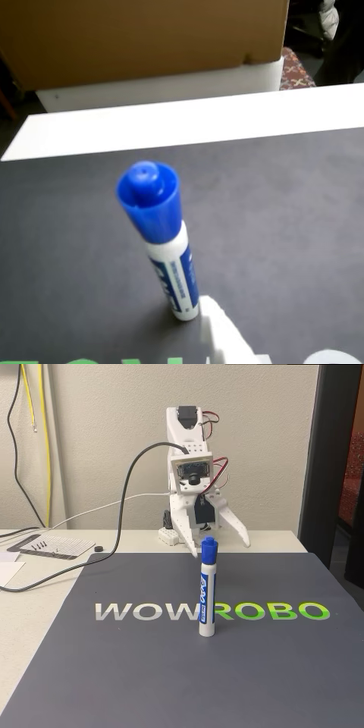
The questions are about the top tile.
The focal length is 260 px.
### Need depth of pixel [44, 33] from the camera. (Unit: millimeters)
I'd estimate 344mm.

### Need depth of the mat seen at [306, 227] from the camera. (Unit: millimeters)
I'd estimate 186mm.

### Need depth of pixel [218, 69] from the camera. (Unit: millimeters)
I'd estimate 384mm.

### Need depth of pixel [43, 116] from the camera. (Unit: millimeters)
I'd estimate 313mm.

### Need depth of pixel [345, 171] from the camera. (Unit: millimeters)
I'd estimate 214mm.

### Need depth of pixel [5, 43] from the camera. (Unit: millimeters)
I'd estimate 355mm.

